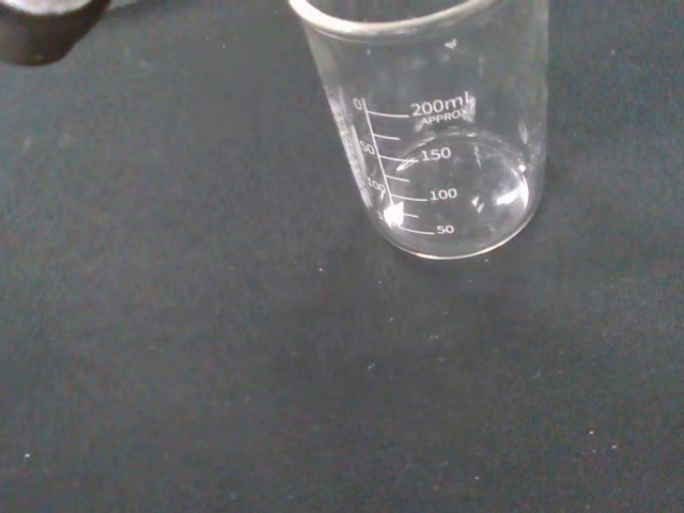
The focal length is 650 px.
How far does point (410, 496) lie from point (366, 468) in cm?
1.6

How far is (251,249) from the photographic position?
0.252 meters

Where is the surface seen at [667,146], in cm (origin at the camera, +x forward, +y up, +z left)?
(23.8, 4.0, -11.6)

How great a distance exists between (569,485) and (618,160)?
119 millimetres

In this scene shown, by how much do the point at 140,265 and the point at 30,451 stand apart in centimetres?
7.7

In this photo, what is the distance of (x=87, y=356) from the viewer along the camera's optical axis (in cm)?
24.1

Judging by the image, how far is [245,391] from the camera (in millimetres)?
219

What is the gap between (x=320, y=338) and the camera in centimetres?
22.4

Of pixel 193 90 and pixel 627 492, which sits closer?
pixel 627 492

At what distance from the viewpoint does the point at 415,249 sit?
0.764 feet

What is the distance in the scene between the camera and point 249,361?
0.225 meters

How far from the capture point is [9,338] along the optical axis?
25.4 centimetres

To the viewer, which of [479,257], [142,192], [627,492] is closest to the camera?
[627,492]

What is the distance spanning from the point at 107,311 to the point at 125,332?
1.4cm

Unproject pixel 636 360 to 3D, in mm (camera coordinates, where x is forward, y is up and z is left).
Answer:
(197, -31, -87)

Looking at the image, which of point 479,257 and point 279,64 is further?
point 279,64

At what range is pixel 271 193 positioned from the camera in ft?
0.875
